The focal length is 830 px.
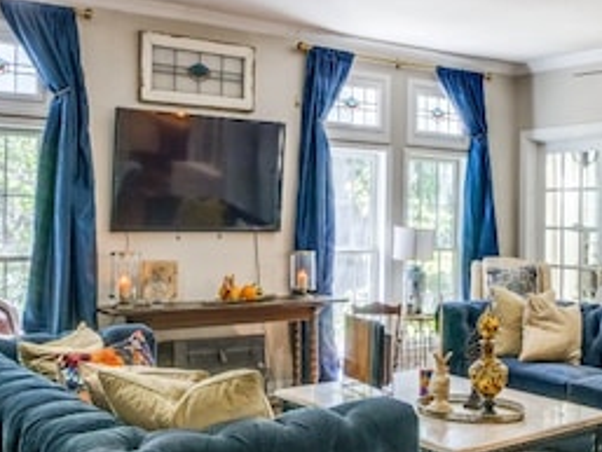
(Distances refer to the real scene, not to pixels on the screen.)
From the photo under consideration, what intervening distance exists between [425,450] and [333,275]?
3661 millimetres

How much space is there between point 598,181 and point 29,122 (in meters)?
4.48

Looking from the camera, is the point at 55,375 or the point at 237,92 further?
the point at 237,92

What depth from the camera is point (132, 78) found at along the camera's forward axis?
5844 millimetres

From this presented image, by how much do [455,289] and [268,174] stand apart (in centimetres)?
219

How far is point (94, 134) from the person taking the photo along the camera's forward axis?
573 cm

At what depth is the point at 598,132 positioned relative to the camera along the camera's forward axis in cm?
680

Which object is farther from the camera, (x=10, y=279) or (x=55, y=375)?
(x=10, y=279)

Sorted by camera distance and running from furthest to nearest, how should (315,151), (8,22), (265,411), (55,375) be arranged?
(315,151), (8,22), (55,375), (265,411)

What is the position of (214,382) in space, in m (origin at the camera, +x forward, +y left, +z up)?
(2.37, 0.23, -0.44)

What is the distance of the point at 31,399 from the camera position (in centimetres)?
253

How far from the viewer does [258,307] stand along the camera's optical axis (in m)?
5.75

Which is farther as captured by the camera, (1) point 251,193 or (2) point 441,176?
(2) point 441,176

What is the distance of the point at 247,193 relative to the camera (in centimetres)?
617

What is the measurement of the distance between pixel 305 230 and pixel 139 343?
95.2 inches

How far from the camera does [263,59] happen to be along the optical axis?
632cm

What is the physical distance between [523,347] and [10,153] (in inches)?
135

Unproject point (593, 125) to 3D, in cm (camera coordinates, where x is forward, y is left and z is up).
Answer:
(679, -251, 87)

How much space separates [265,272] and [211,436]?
4.24 m

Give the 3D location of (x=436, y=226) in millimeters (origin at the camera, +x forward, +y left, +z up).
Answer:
(7270, -1221, 1)

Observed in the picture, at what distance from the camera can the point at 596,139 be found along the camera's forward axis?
6.88m

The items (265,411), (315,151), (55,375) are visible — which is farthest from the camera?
(315,151)

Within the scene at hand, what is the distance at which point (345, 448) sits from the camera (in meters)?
2.19
